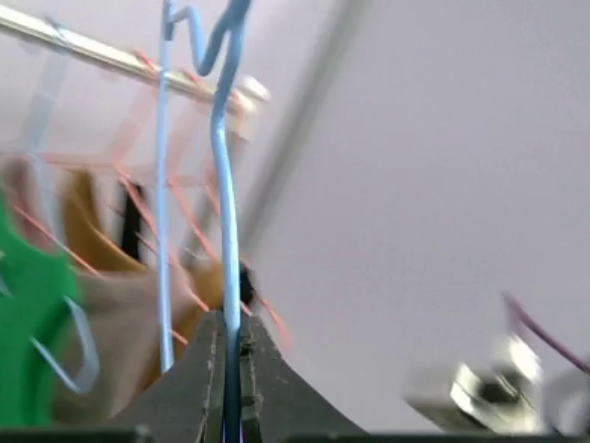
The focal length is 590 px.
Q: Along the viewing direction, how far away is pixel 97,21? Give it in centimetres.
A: Estimated at 73.7 centimetres.
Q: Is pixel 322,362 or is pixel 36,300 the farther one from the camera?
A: Pixel 322,362 lies farther out.
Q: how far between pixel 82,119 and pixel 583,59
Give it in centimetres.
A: Approximately 68.9 centimetres.
